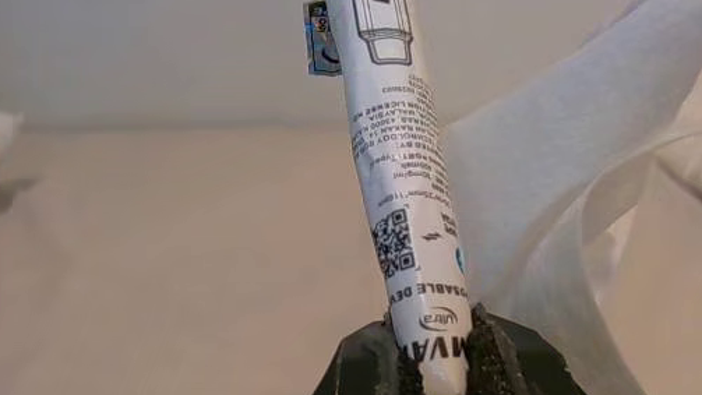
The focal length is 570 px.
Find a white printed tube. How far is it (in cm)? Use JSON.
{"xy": [392, 119], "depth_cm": 10.9}
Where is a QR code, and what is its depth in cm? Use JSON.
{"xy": [390, 233], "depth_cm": 9.8}
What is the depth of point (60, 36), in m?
0.81
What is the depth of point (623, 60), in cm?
12.3
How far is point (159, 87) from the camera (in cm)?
84.5
